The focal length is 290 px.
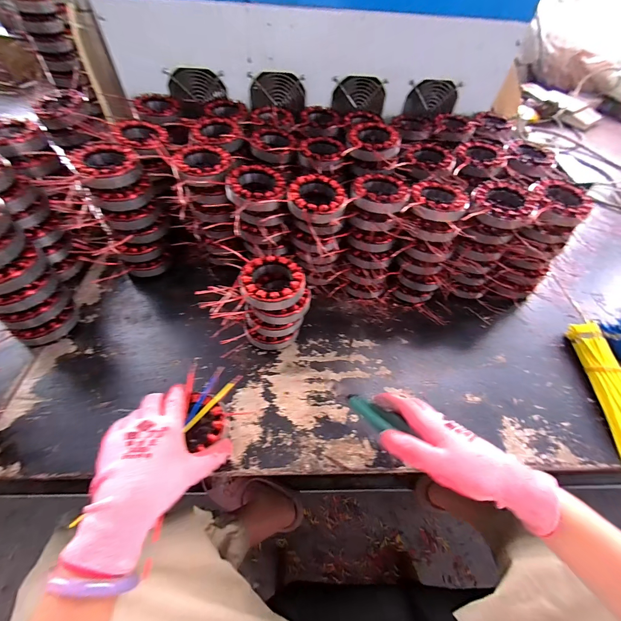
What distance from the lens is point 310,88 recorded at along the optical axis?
0.592 m

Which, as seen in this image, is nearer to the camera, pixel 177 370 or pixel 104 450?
pixel 104 450

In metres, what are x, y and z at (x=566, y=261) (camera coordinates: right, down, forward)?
(0.523, -0.100, 0.592)

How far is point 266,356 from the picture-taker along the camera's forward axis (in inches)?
18.17

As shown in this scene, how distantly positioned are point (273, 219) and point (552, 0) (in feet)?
7.143

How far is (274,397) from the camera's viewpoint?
0.419 meters

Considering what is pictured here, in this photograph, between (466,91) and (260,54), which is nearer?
(260,54)

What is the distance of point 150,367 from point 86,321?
142mm

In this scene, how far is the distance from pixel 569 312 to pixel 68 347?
859mm

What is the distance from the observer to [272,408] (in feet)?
1.343

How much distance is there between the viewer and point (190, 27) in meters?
0.505

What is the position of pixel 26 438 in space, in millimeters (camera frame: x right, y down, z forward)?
(-350, 159, 358)

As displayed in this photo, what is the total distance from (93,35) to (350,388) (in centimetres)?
77.6

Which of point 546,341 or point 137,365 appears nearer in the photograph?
point 137,365

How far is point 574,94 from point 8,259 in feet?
5.717

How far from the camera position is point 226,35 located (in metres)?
0.519

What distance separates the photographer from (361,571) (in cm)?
71.8

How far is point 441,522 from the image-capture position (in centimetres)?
79.9

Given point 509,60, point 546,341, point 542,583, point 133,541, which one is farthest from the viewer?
point 509,60

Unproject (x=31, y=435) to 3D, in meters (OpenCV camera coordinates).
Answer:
(-0.347, 0.155, 0.361)

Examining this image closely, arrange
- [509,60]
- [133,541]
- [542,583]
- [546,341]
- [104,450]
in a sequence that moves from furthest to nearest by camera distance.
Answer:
[509,60]
[546,341]
[542,583]
[104,450]
[133,541]

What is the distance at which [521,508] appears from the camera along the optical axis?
0.246 m

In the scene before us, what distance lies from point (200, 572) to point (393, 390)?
1.136 ft
